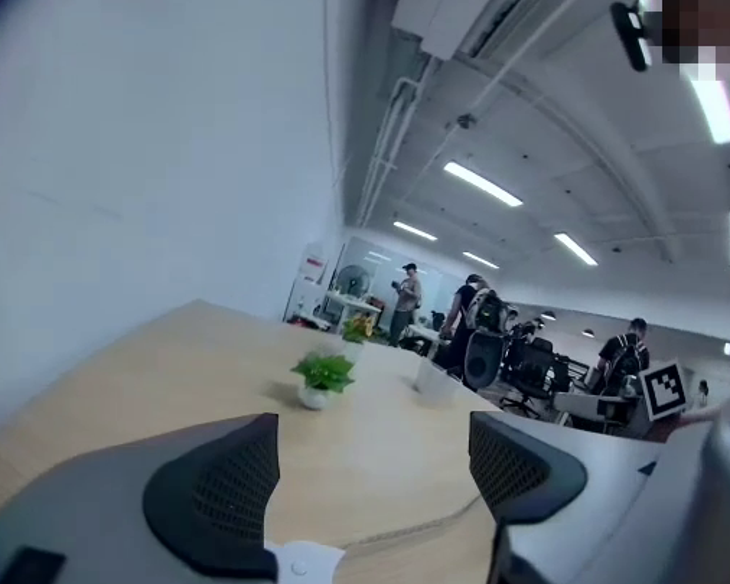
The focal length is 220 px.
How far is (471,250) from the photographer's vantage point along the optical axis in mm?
5043

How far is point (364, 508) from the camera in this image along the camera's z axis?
0.177 meters

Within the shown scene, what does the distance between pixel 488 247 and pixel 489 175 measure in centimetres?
206.9

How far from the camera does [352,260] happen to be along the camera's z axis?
4.973 metres

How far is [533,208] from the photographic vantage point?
12.042 feet

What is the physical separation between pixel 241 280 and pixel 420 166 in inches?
169.99

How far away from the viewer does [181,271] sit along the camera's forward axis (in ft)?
2.175

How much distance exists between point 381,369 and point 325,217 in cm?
287.1

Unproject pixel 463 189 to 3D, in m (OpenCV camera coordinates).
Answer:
(2.111, -2.258, 4.265)

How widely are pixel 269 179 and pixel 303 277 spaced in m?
1.522

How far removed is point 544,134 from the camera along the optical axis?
2081 mm

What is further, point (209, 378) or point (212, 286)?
point (212, 286)

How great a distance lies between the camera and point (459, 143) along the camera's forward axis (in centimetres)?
307.7

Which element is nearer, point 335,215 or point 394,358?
point 394,358

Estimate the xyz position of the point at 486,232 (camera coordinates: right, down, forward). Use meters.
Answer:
(3.194, -1.607, 5.211)

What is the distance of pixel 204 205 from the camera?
0.682 metres

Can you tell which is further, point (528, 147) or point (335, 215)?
point (335, 215)
